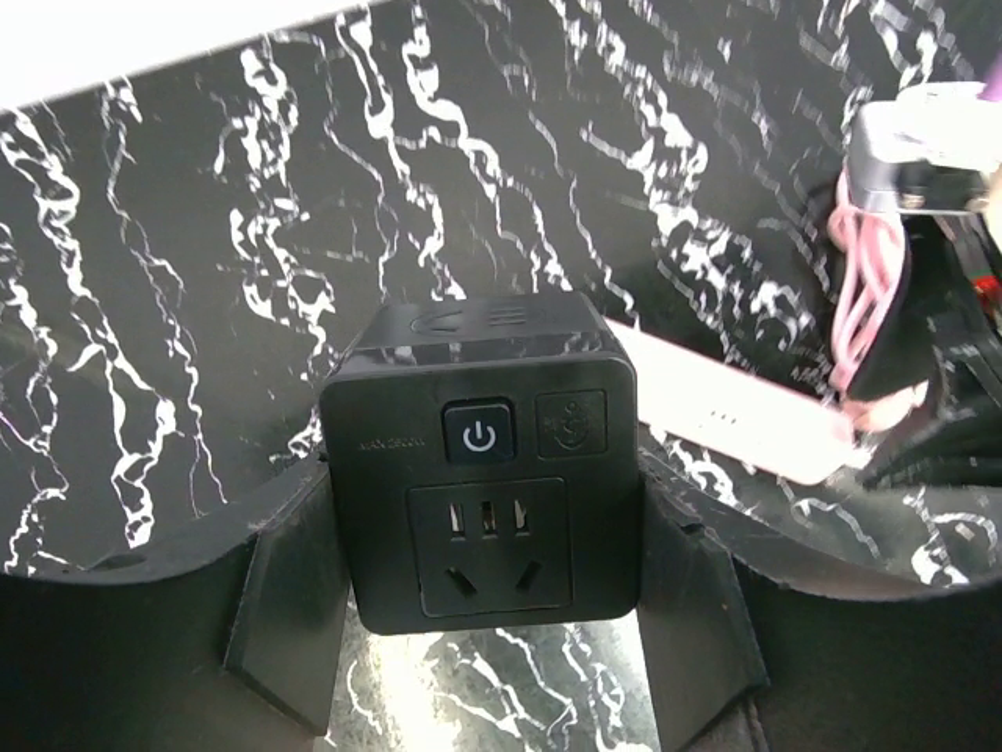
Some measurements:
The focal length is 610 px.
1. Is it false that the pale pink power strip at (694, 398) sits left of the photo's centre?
Yes.
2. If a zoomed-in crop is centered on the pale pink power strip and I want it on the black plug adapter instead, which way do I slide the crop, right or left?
Left.
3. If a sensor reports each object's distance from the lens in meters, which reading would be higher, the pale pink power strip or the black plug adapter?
The pale pink power strip.
